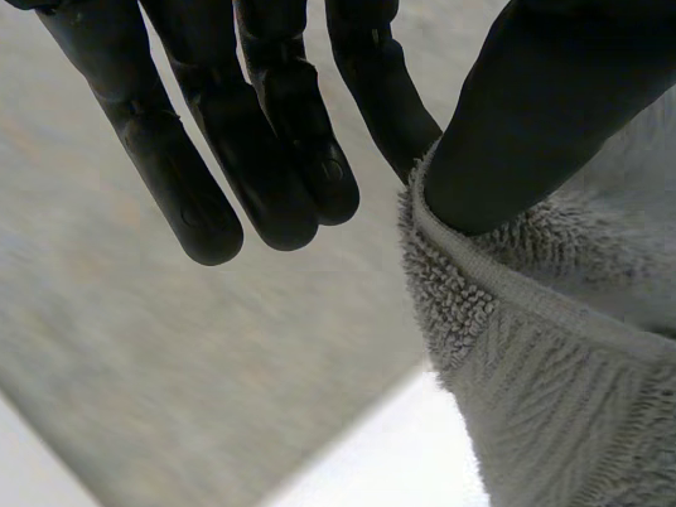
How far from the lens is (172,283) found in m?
0.677

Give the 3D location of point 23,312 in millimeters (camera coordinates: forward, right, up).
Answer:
(645, -411, -77)

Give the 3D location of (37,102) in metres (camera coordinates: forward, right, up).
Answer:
(0.651, -0.396, 0.199)

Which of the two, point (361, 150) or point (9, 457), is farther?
point (361, 150)

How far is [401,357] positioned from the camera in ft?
2.396

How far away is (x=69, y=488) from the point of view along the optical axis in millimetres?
627

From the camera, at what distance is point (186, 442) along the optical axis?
0.678 meters

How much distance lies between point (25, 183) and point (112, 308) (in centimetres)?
19.8

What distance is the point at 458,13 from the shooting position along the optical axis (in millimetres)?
753

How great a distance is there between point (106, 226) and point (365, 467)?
1.491ft

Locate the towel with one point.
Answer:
[569,366]

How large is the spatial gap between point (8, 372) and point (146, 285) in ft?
0.673

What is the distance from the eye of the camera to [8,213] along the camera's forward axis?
0.644 meters

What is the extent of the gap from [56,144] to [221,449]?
468 mm

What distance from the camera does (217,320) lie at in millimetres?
687

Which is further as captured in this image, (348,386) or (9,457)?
(348,386)

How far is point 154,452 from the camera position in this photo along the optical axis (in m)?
0.671
